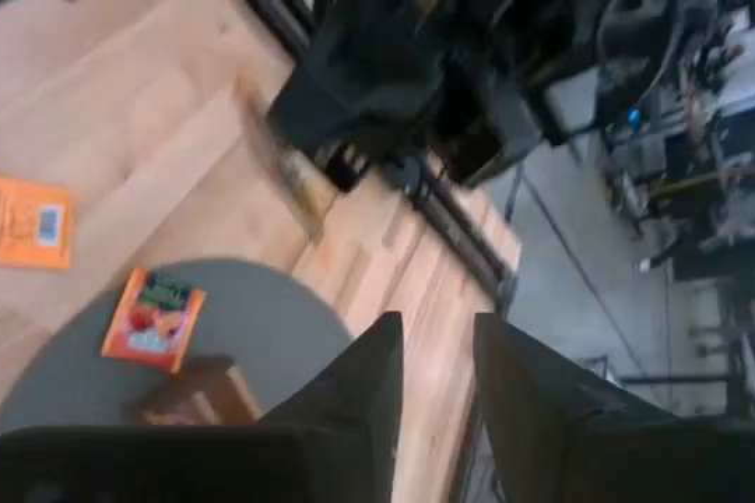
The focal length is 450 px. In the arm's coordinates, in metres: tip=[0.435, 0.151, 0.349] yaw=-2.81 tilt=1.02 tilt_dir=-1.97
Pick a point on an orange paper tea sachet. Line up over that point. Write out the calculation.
Orange paper tea sachet: at (160, 305)
Going straight down, the gripper lands at: (65, 383)
Gap right in the image ≈ 0.056 m
Gap up in the image ≈ 0.070 m
Image right, in the arm's axes = (cos(yaw), sin(yaw)) = (cos(-2.81), sin(-2.81)) = (-0.946, -0.326)
Image up, in the arm's axes = (-sin(yaw), cos(yaw)) = (0.326, -0.946)
Move = gap right * image right + gap up * image up = 0.056 * (-0.946, -0.326) + 0.070 * (0.326, -0.946) = (-0.030, -0.084) m
Target = tip + move = (0.435, 0.151) + (-0.030, -0.084) = (0.405, 0.067) m
Length of the move = sqrt((-0.030)^2 + (-0.084)^2) = 0.089 m
Lined up before the move (within 0.02 m)? 0.089 >= 0.02, so no
